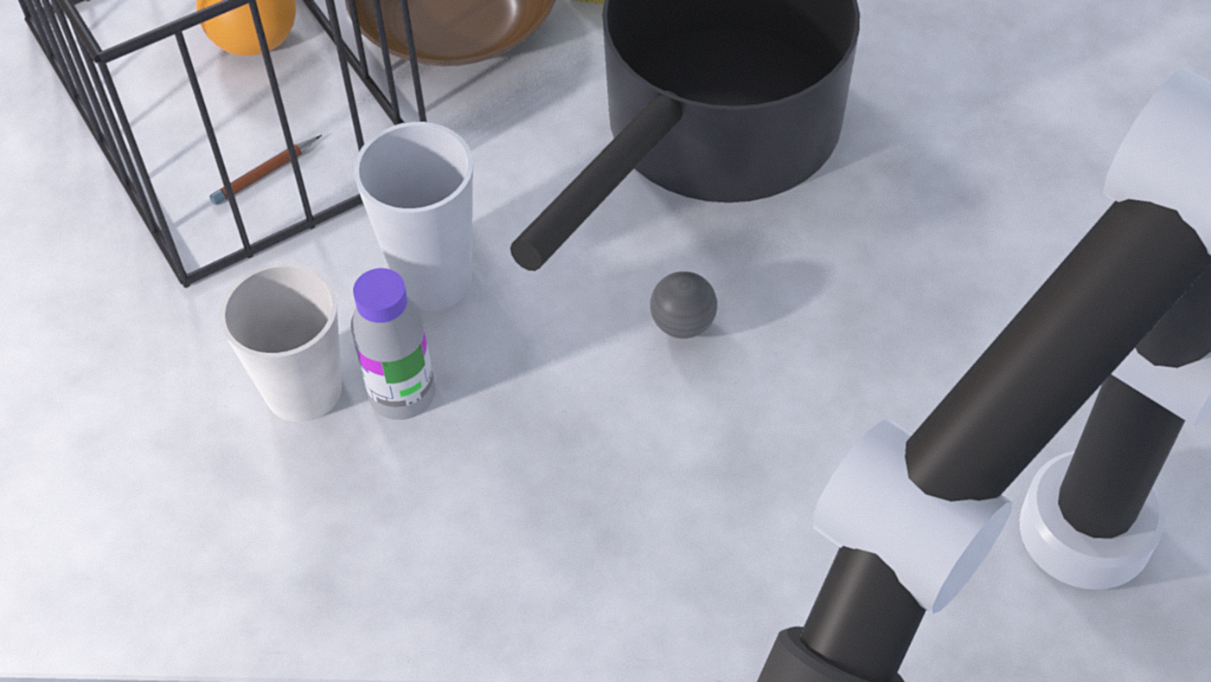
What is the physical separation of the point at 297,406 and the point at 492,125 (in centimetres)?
27.1

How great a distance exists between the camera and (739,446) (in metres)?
1.02

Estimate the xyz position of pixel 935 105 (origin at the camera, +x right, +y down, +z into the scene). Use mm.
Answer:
(233, -167, 1174)

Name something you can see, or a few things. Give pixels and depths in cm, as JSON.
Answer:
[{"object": "ball", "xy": [683, 305], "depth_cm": 103.1}, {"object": "bottle", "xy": [391, 345], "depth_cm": 97.0}]

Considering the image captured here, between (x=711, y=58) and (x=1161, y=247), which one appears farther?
(x=711, y=58)

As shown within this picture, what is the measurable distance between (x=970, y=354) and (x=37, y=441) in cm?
58.6

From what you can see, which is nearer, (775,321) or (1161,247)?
(1161,247)

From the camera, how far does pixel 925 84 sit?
1.19 m

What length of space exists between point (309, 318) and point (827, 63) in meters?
0.41

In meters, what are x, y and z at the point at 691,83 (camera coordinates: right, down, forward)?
(0.061, -0.184, 1.185)

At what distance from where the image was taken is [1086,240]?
2.194 ft

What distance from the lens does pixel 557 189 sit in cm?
113.7

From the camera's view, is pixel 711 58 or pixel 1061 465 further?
pixel 711 58

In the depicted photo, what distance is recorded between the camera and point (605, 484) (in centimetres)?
100.4

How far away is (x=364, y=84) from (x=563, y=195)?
10.72 inches

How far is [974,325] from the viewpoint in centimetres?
106.4

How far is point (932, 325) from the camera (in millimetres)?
1065

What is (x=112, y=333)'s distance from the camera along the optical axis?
1.08 m
